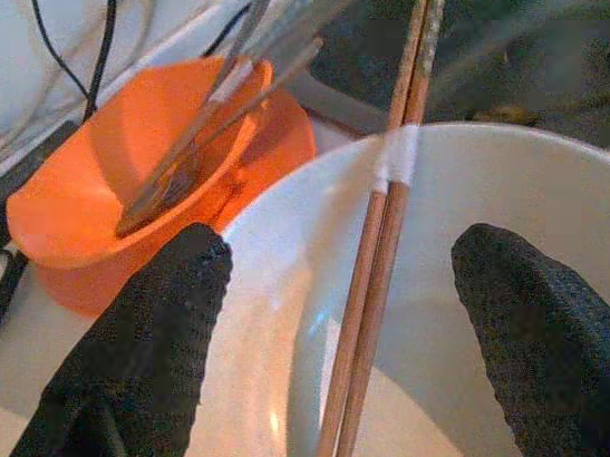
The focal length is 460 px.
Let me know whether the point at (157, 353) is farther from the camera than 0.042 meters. Yes.
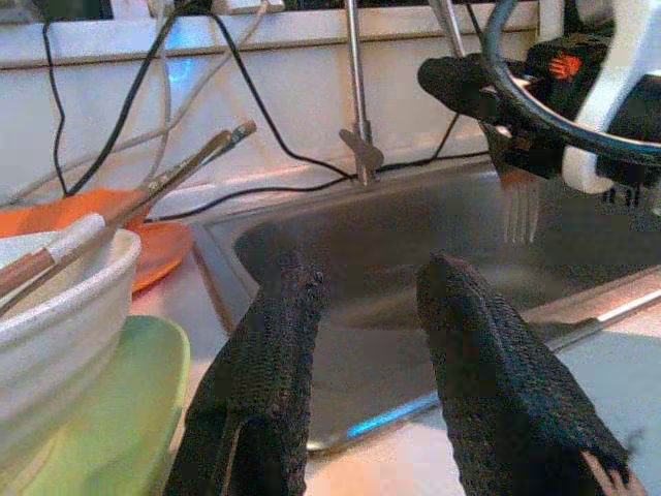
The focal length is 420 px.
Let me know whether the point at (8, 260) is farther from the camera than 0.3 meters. No.
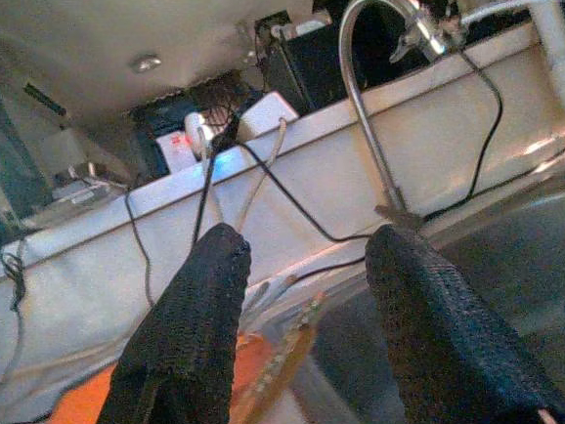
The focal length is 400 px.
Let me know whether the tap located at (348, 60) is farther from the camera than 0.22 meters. Yes.
